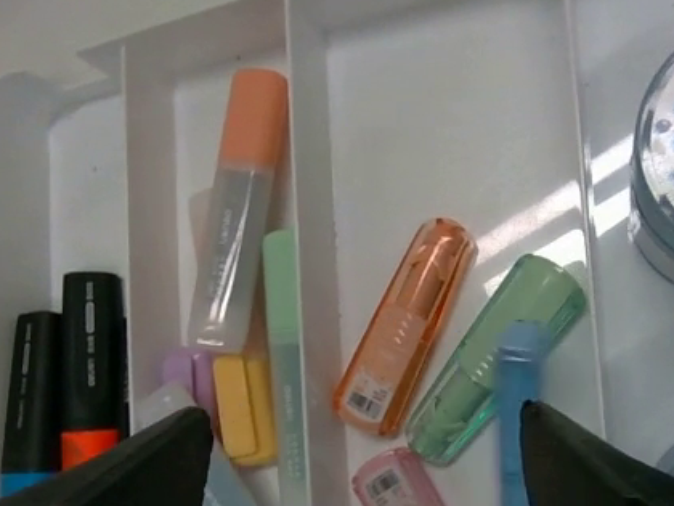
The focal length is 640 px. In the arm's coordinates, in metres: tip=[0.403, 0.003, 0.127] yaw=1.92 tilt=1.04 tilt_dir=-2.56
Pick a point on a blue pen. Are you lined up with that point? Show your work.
Blue pen: pixel (520, 349)
Where the gripper would land if lowered straight down: (467, 417)
Gap right in the picture ~ 0.022 m
Gap up in the picture ~ 0.024 m
Picture right, in the arm's axes = (cos(yaw), sin(yaw)) = (cos(1.92), sin(1.92)) = (-0.342, 0.940)
Picture up, in the arm's axes = (-sin(yaw), cos(yaw)) = (-0.940, -0.342)
Move = gap right * picture right + gap up * picture up = 0.022 * (-0.342, 0.940) + 0.024 * (-0.940, -0.342) = (-0.030, 0.012) m
Target = tip + move = (0.403, 0.003) + (-0.030, 0.012) = (0.373, 0.015) m
Distance to move = sqrt((-0.030)**2 + 0.012**2) = 0.032 m
Lined up (within 0.02 m)? 0.032 >= 0.02, so no
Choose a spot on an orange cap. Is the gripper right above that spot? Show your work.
Orange cap: pixel (257, 108)
Where the gripper would land if lowered straight down: (467, 417)
Gap right in the picture ~ -0.079 m
Gap up in the picture ~ 0.127 m
Picture right, in the arm's axes = (cos(yaw), sin(yaw)) = (cos(1.92), sin(1.92)) = (-0.342, 0.940)
Picture up, in the arm's axes = (-sin(yaw), cos(yaw)) = (-0.940, -0.342)
Move = gap right * picture right + gap up * picture up = -0.079 * (-0.342, 0.940) + 0.127 * (-0.940, -0.342) = (-0.092, -0.118) m
Target = tip + move = (0.403, 0.003) + (-0.092, -0.118) = (0.311, -0.115) m
Distance to move = sqrt((-0.092)**2 + (-0.118)**2) = 0.150 m
Lined up (within 0.02 m)? 0.150 >= 0.02, so no
